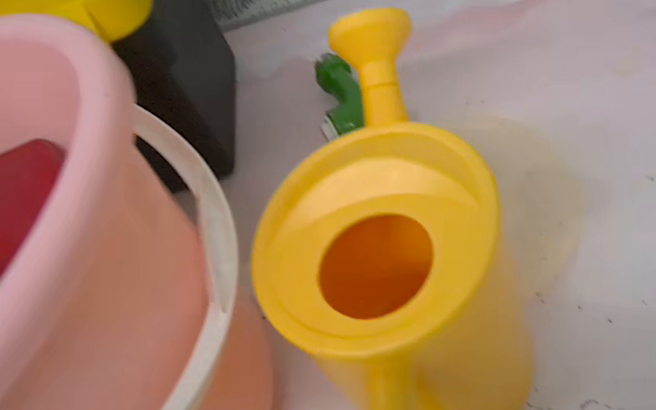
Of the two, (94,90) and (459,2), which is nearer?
(94,90)

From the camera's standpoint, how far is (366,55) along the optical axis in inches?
10.88

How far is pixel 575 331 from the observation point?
27.0 centimetres

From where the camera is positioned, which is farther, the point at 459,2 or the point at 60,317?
the point at 459,2

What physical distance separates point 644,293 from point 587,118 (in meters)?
0.121

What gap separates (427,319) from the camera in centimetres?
17.5

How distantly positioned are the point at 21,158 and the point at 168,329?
0.137 meters

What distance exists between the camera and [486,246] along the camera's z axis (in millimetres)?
180

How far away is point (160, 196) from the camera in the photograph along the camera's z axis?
9.07 inches

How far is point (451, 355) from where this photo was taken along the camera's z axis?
0.185 m

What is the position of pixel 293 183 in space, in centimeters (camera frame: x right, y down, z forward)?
(-1.2, -0.8, 23.0)

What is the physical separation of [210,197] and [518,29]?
10.94 inches

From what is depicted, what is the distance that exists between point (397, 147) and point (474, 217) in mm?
44

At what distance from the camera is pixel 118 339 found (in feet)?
0.618

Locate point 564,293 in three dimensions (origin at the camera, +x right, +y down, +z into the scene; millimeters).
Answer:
(127, 44, 284)

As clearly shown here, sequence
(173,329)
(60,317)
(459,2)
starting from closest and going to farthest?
(60,317)
(173,329)
(459,2)

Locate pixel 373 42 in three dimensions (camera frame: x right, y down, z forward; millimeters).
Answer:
(24, -73, 272)

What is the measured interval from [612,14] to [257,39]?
1.013 feet

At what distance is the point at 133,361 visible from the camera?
195 millimetres

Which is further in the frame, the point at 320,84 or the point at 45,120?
the point at 320,84

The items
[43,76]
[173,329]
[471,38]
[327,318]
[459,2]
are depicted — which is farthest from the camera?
[459,2]

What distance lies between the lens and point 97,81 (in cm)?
19.9

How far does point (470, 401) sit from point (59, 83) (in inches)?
8.20
